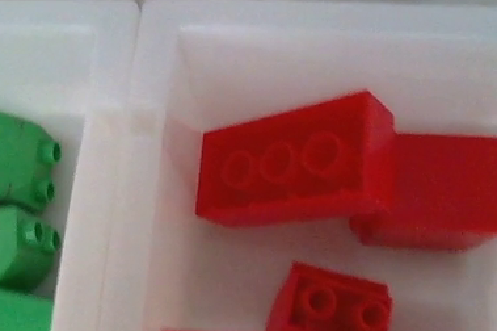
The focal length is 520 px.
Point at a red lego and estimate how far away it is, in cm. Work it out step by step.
Location: (447, 206)
Edge pixels: (426, 247), (432, 134)
Apparent size = sqrt((432 - 426)**2 + (247 - 134)**2) = 113 px
Actual size ~ 3.7 cm
Distance = focal length * actual size / apparent size = 520 * 3.7 / 113 = 17.0 cm
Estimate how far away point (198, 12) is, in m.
0.131
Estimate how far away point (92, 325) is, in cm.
11.7
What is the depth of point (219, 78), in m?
0.148
